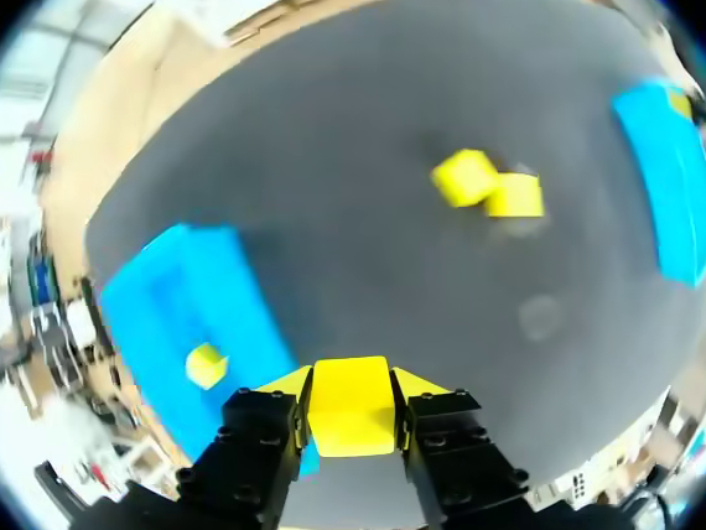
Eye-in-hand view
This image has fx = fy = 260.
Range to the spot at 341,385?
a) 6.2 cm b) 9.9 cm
b

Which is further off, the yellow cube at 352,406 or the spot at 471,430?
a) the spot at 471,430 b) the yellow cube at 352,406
b

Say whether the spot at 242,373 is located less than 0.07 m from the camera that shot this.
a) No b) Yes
a

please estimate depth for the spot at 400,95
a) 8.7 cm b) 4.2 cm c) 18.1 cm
c

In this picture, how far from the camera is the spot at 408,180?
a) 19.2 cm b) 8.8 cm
a

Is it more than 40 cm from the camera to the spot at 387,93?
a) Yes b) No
b

